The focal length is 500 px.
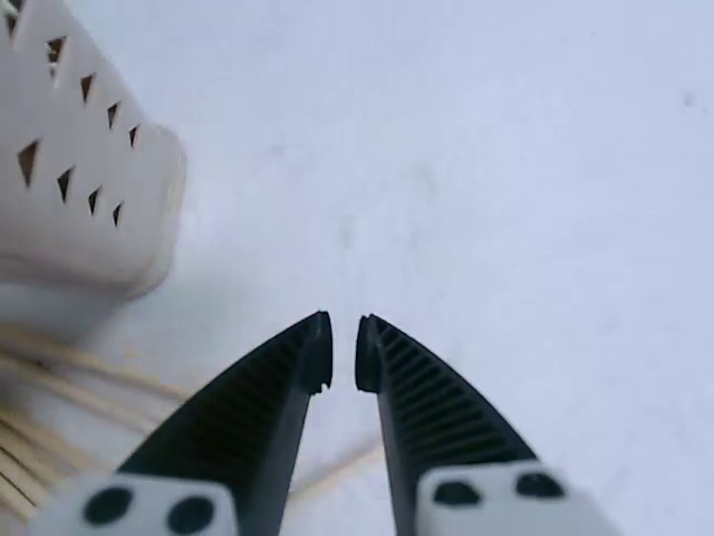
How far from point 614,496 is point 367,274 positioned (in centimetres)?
13.2

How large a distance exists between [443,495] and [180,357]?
0.154 m

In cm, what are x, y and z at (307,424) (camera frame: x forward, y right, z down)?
(20.1, -2.4, 6.2)

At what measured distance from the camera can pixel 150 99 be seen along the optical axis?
0.222 m

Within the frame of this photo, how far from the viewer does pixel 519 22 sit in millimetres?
234

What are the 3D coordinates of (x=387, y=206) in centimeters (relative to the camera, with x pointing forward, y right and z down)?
(21.7, 0.9, -2.7)

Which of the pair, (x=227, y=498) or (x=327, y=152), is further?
(x=327, y=152)

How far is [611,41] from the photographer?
234mm

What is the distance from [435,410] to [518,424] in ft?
0.391

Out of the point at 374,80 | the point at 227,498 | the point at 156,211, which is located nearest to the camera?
the point at 227,498

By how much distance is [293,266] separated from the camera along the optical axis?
21.2 cm

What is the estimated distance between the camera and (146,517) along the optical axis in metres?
0.071

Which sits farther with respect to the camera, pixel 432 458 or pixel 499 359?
pixel 499 359

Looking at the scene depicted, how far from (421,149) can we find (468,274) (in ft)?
0.194

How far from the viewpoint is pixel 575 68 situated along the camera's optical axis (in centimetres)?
23.1

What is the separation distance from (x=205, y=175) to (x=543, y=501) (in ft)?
0.614

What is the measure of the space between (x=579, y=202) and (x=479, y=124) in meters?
0.056

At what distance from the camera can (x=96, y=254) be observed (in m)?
0.158

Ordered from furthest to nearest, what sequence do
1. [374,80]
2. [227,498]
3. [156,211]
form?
1. [374,80]
2. [156,211]
3. [227,498]

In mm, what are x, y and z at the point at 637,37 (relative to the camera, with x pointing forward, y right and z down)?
(235, 126, -108)

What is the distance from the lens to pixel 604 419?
20.5 cm

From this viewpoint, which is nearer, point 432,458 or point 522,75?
point 432,458

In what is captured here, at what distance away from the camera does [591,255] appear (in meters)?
0.217
